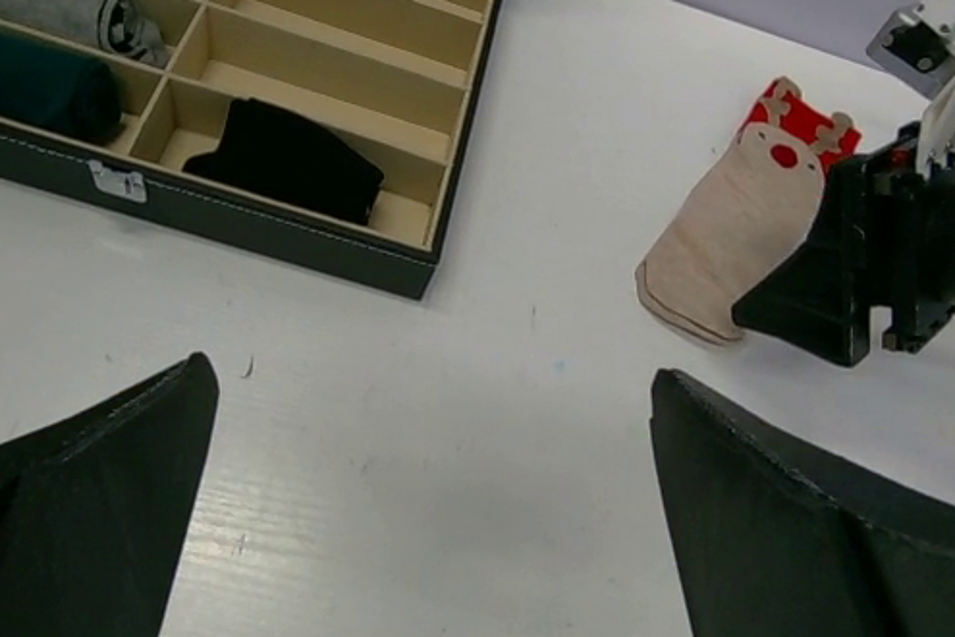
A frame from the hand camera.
Question: Was the camera aimed too far right to have the dark green roll centred?
(a) yes
(b) no
Answer: a

Question: Measuring sideways from the dark green roll, which edge of the frame, left or right, could a ruler reach only in the longest distance?
(a) right
(b) left
Answer: a

